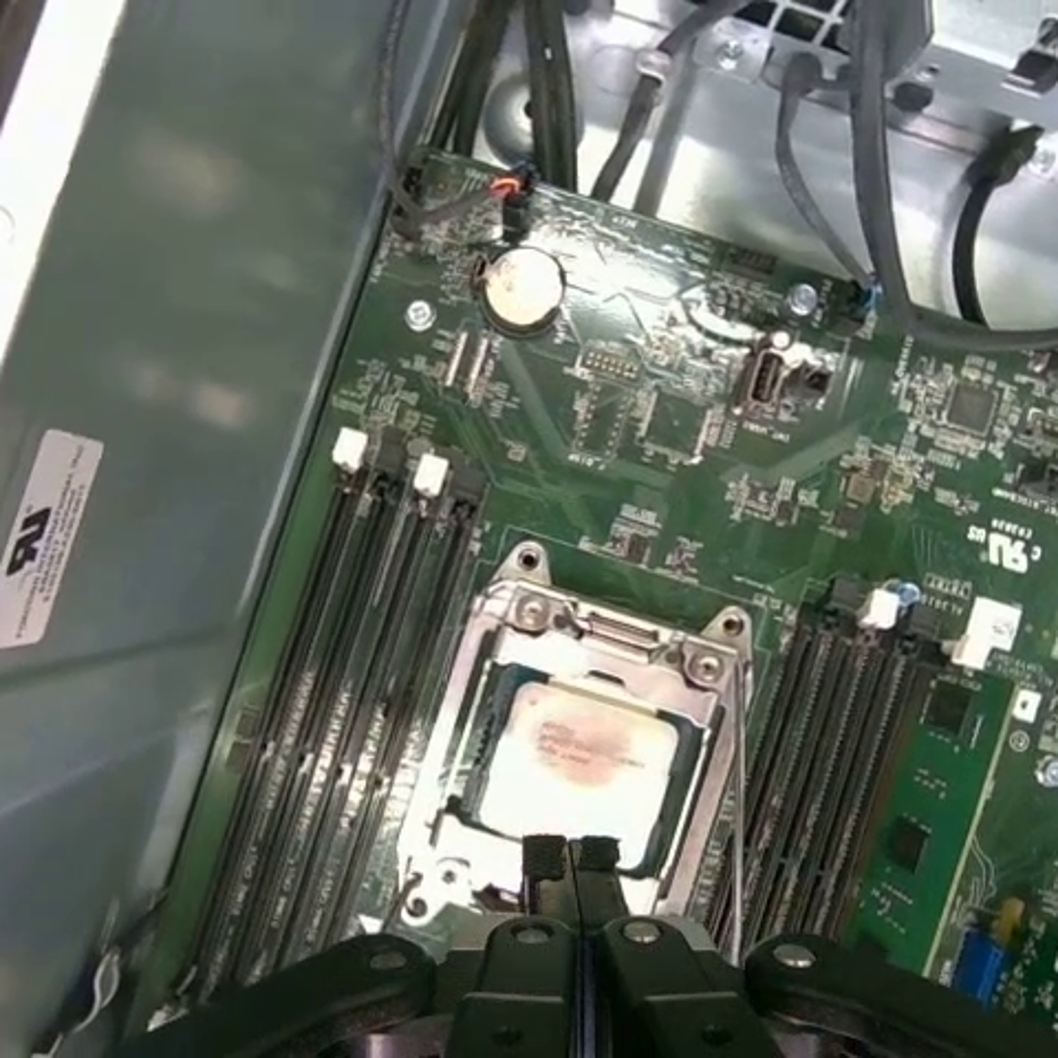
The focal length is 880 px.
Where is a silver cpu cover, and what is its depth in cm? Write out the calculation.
Position in the image: (591, 717)
Opposite edges: (436, 723), (719, 808)
Size in pixels = √((719 - 436)² + (808 - 723)²) = 295 px
Real size ≈ 7.6 cm
Distance = focal length · real size / size in pixels = 880 · 7.6 / 295 = 22.7 cm
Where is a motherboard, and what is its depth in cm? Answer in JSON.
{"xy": [704, 571], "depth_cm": 22.8}
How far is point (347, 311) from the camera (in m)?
0.224
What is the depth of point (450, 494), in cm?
21.6
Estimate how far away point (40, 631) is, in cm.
12.5
